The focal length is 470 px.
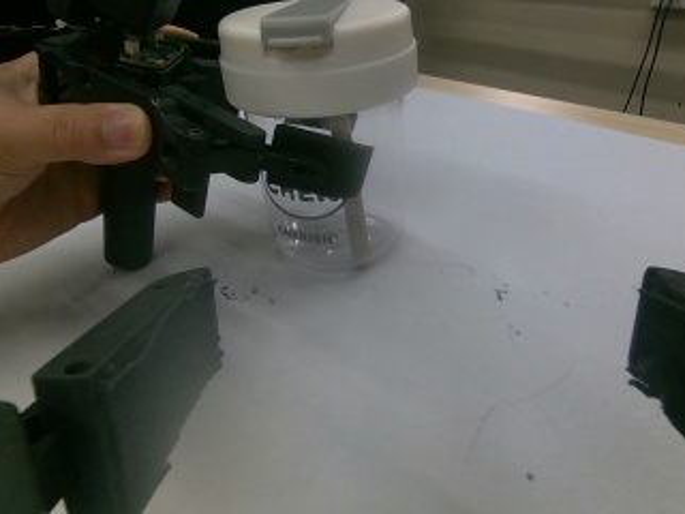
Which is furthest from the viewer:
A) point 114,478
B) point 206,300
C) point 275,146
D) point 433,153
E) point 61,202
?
point 433,153

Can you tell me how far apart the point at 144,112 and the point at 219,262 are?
0.104 meters

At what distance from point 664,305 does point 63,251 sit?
0.955 feet

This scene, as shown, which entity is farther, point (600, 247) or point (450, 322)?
point (600, 247)

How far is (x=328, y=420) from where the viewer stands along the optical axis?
0.168 meters

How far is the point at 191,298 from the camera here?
8.1cm

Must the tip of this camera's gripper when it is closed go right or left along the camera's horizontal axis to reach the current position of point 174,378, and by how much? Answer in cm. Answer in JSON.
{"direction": "left", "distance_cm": 4.5}

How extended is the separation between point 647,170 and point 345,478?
276 mm

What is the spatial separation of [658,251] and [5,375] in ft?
0.996

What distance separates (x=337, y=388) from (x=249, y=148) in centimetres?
9.5

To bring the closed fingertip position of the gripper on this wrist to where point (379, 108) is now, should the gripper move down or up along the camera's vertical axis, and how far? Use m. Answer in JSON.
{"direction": "up", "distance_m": 0.065}

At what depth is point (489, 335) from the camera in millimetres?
192

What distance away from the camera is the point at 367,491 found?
147 millimetres

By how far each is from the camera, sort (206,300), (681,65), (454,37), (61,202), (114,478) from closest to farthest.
(114,478)
(206,300)
(61,202)
(681,65)
(454,37)

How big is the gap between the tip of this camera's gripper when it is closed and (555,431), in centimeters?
8.8

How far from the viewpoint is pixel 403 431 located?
162 mm

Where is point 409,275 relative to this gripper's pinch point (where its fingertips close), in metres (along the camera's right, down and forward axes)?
(0.015, 0.003, 0.118)

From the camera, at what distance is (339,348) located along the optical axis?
196 millimetres

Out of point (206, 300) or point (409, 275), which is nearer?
point (206, 300)

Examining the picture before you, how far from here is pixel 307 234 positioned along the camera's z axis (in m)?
0.218

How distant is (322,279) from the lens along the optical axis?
0.763 ft

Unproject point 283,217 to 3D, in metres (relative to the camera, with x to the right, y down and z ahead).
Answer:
(-0.026, -0.018, 0.216)

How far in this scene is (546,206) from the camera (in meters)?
0.266

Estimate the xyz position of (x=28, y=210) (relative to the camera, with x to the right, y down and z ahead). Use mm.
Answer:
(-136, -20, 215)

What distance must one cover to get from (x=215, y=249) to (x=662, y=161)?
11.62 inches

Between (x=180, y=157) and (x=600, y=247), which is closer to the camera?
(x=180, y=157)

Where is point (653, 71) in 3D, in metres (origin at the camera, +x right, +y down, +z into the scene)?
(0.838, -0.500, 1.175)
